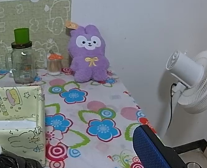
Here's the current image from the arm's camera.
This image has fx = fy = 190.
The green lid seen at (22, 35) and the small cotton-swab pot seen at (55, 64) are 166 millimetres apart.
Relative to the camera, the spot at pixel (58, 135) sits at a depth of 406 millimetres.
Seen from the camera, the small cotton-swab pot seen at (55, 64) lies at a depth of 675 millimetres.
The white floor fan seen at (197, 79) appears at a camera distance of 740 millimetres.
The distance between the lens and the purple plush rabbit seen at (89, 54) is 651 millimetres.
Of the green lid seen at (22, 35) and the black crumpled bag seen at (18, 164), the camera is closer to the black crumpled bag.
